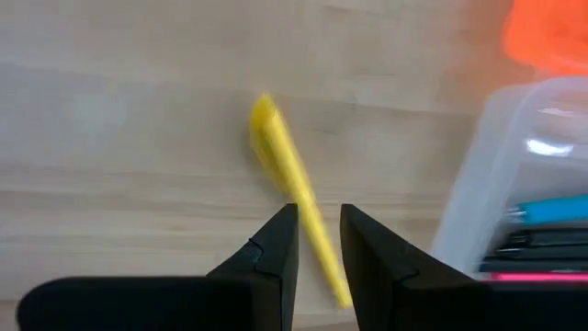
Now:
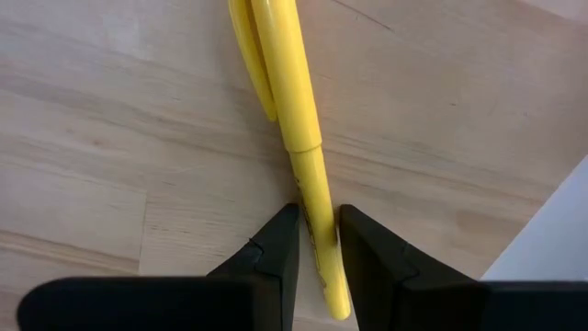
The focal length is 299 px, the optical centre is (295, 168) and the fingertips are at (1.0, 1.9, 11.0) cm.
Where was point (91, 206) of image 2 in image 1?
[180, 267]
